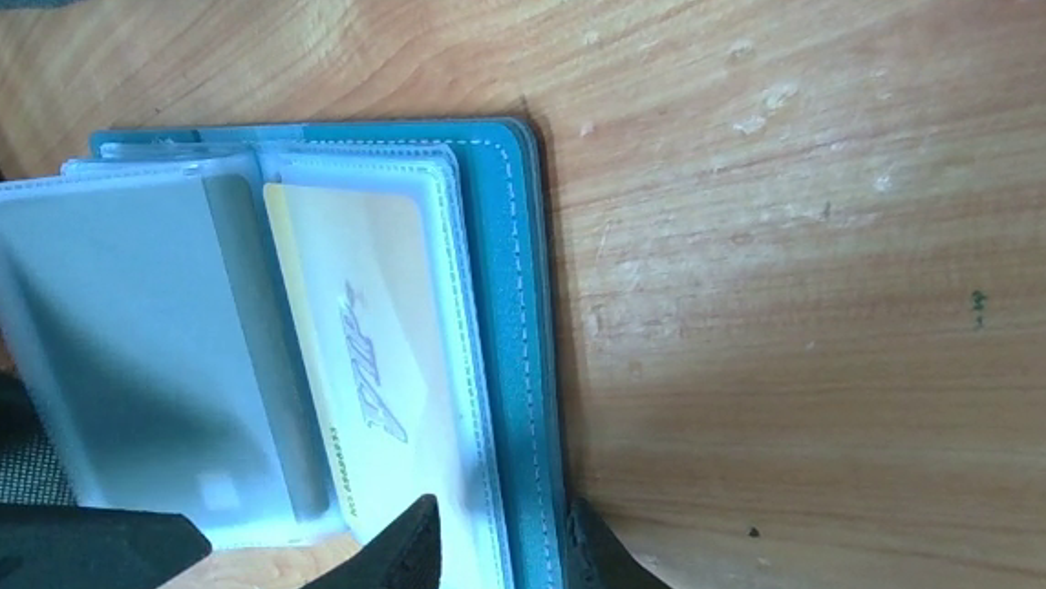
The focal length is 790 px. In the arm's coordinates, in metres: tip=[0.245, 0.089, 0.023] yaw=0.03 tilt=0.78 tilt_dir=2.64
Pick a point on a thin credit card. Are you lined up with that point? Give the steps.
Thin credit card: pixel (383, 322)
Where the gripper would land if lowered vertically: (502, 514)
Error right in the picture ≈ -0.028 m
Error up in the picture ≈ 0.031 m
Picture right, in the arm's axes = (cos(yaw), sin(yaw)) = (cos(0.03), sin(0.03)) = (1.000, 0.030)
Picture up, in the arm's axes = (-sin(yaw), cos(yaw)) = (-0.030, 1.000)
Move = error right × picture right + error up × picture up = -0.028 × (1.000, 0.030) + 0.031 × (-0.030, 1.000) = (-0.029, 0.030) m
Target = tip + move = (0.245, 0.089) + (-0.029, 0.030) = (0.216, 0.119) m
Length of the move = √((-0.029)² + 0.030²) = 0.042 m
Lined up (within 0.02 m)? 0.042 ≥ 0.02, so no
